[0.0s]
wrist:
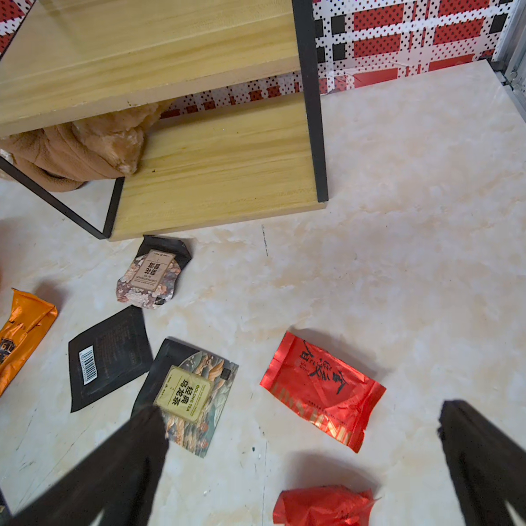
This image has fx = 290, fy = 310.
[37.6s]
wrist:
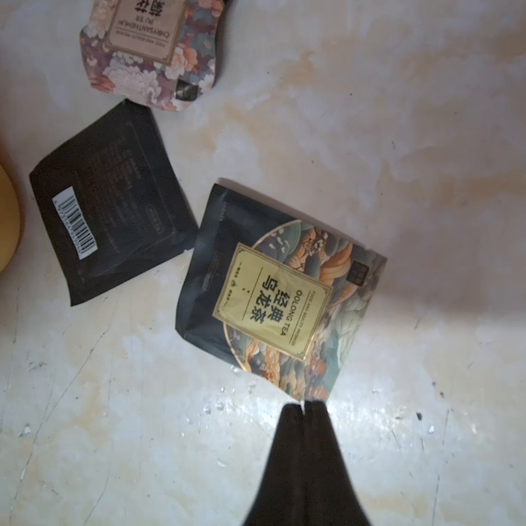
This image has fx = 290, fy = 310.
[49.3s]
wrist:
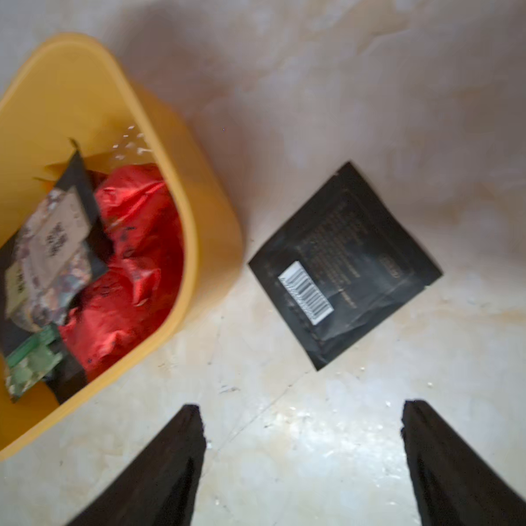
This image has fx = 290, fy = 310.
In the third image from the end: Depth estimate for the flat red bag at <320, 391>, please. 26.6 cm
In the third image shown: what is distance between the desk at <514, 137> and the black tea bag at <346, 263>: 10.3 cm
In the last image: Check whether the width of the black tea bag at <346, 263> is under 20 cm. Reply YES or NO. YES
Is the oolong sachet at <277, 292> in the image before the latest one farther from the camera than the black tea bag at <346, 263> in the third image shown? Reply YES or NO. NO
